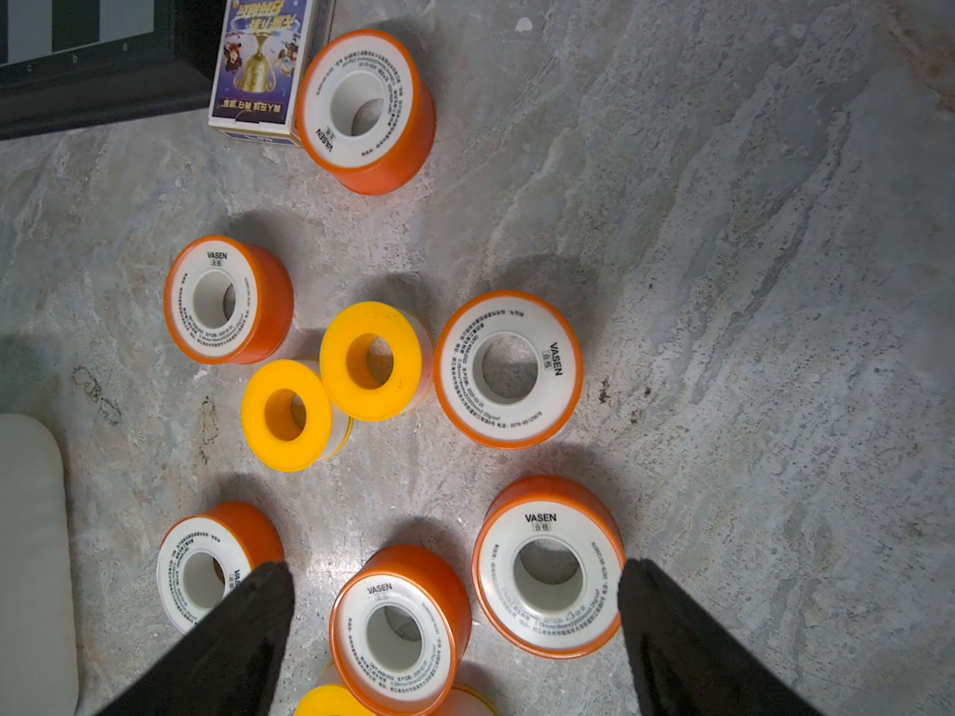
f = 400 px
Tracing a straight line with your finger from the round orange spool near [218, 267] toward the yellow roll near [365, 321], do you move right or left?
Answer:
Right
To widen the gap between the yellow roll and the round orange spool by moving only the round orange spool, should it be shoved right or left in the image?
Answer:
Left
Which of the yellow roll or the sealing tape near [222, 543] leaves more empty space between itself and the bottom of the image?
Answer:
The yellow roll
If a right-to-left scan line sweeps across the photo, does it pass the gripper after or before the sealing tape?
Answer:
Before
